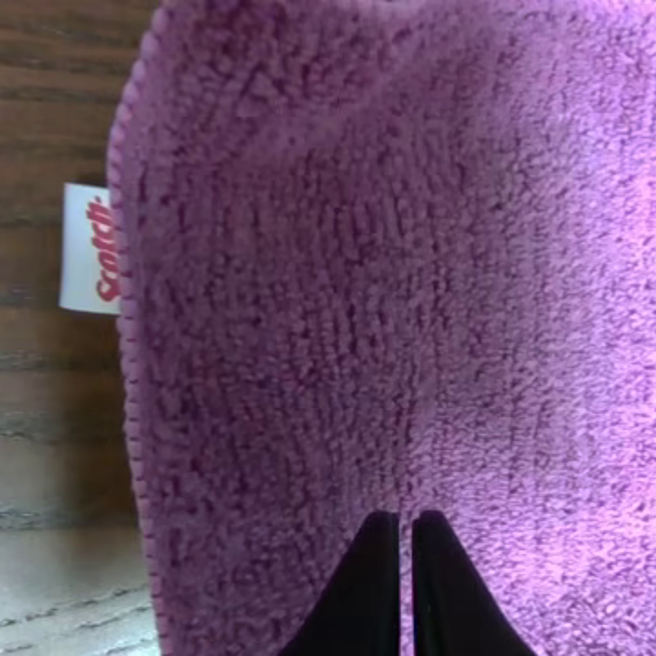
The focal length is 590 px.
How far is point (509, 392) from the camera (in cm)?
12.5
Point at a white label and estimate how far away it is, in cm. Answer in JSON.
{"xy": [88, 246], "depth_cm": 9.8}
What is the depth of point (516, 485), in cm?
12.6
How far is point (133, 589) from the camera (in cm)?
10.4
